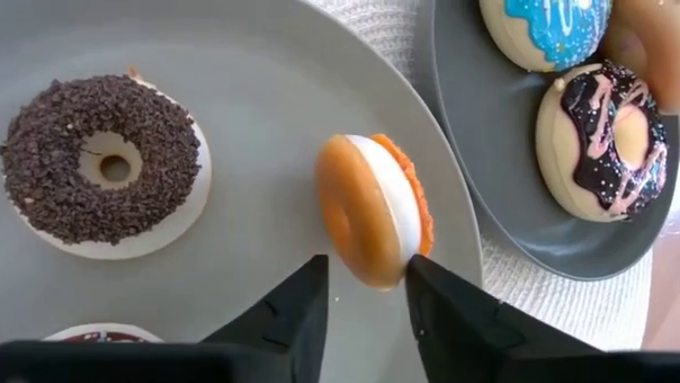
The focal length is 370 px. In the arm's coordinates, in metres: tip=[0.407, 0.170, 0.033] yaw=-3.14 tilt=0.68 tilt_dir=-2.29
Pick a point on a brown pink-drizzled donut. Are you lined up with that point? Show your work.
Brown pink-drizzled donut: pixel (601, 142)
Going straight down, the gripper lands at: (356, 269)
Error right in the picture ≈ 0.134 m
Error up in the picture ≈ 0.059 m
Picture right, in the arm's axes = (cos(yaw), sin(yaw)) = (cos(-3.14), sin(-3.14)) = (-1.000, -0.002)
Picture up, in the arm's axes = (-sin(yaw), cos(yaw)) = (0.002, -1.000)
Move = error right · picture right + error up · picture up = 0.134 · (-1.000, -0.002) + 0.059 · (0.002, -1.000) = (-0.134, -0.059) m
New position = tip + move = (0.407, 0.170) + (-0.134, -0.059) = (0.273, 0.111) m
Distance to move = √((-0.134)² + (-0.059)²) = 0.146 m
Lined up (within 0.02 m)? 0.146 ≥ 0.02, so no
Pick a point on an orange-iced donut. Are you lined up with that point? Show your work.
Orange-iced donut: pixel (370, 208)
Going straight down, the gripper lands at: (356, 269)
Error right in the picture ≈ -0.003 m
Error up in the picture ≈ 0.017 m
Picture right, in the arm's axes = (cos(yaw), sin(yaw)) = (cos(-3.14), sin(-3.14)) = (-1.000, -0.002)
Picture up, in the arm's axes = (-sin(yaw), cos(yaw)) = (0.002, -1.000)
Move = error right · picture right + error up · picture up = -0.003 · (-1.000, -0.002) + 0.017 · (0.002, -1.000) = (0.003, -0.017) m
New position = tip + move = (0.407, 0.170) + (0.003, -0.017) = (0.410, 0.153) m
Distance to move = √(0.003² + (-0.017)²) = 0.017 m
Lined up (within 0.02 m)? 0.017 < 0.02, so yes
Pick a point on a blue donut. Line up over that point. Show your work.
Blue donut: pixel (551, 27)
Going straight down, the gripper lands at: (356, 269)
Error right in the picture ≈ 0.100 m
Error up in the picture ≈ 0.107 m
Picture right, in the arm's axes = (cos(yaw), sin(yaw)) = (cos(-3.14), sin(-3.14)) = (-1.000, -0.002)
Picture up, in the arm's axes = (-sin(yaw), cos(yaw)) = (0.002, -1.000)
Move = error right · picture right + error up · picture up = 0.100 · (-1.000, -0.002) + 0.107 · (0.002, -1.000) = (-0.100, -0.107) m
New position = tip + move = (0.407, 0.170) + (-0.100, -0.107) = (0.307, 0.063) m
Distance to move = √((-0.100)² + (-0.107)²) = 0.146 m
Lined up to begin with (within 0.02 m)? 0.146 ≥ 0.02, so no
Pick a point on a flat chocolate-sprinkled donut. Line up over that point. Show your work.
Flat chocolate-sprinkled donut: pixel (103, 167)
Going straight down, the gripper lands at: (356, 269)
Error right in the picture ≈ -0.069 m
Error up in the picture ≈ 0.027 m
Picture right, in the arm's axes = (cos(yaw), sin(yaw)) = (cos(-3.14), sin(-3.14)) = (-1.000, -0.002)
Picture up, in the arm's axes = (-sin(yaw), cos(yaw)) = (0.002, -1.000)
Move = error right · picture right + error up · picture up = -0.069 · (-1.000, -0.002) + 0.027 · (0.002, -1.000) = (0.069, -0.027) m
New position = tip + move = (0.407, 0.170) + (0.069, -0.027) = (0.476, 0.143) m
Distance to move = √(0.069² + (-0.027)²) = 0.074 m
Lined up to begin with (within 0.02 m)? 0.074 ≥ 0.02, so no
